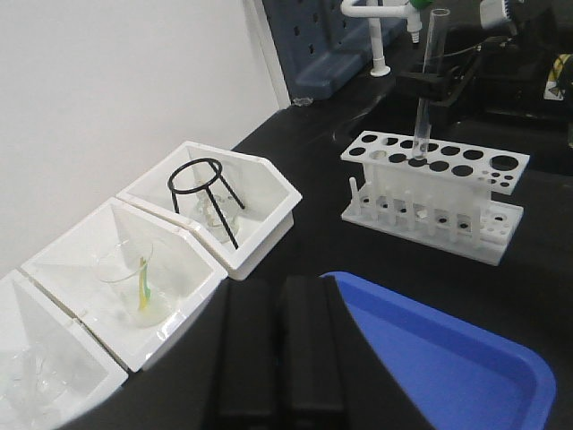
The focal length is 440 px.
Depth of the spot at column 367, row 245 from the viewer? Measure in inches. That's 24 in.
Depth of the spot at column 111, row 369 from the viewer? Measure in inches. That's 19 in.
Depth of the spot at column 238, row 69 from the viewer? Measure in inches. That's 35 in.
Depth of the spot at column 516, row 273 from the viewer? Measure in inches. That's 20 in.
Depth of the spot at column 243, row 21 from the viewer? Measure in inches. That's 34 in.
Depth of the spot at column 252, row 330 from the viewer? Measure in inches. That's 4 in.
